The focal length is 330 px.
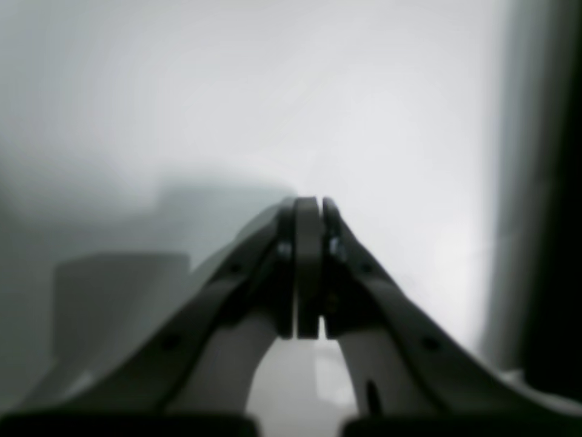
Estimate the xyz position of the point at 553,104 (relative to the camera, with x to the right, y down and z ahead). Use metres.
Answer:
(0.100, -0.044, 0.121)

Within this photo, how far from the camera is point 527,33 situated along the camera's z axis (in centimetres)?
11.8

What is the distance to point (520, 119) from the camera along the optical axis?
121 millimetres

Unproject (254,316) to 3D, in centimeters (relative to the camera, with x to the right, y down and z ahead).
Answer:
(-0.9, 2.5, 8.3)

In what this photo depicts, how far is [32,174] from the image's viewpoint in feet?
0.381

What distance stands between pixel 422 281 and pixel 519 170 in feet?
0.186

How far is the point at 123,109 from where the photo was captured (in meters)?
0.115

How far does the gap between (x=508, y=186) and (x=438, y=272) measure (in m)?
0.043

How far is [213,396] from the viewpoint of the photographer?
0.216 feet

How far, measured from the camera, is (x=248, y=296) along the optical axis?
0.255 ft

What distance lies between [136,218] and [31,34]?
69 millimetres

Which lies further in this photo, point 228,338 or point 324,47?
point 324,47

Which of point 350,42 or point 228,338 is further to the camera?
point 350,42

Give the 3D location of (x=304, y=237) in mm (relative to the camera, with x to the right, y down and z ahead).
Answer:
(4, 5, 93)

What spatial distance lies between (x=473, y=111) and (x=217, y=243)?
0.107m

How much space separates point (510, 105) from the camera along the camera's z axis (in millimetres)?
120

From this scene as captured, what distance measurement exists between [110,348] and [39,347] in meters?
0.025

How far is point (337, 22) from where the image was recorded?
11.7cm

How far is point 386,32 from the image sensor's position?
118 mm

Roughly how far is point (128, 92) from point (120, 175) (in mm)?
28

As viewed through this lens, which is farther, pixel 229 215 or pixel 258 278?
pixel 229 215
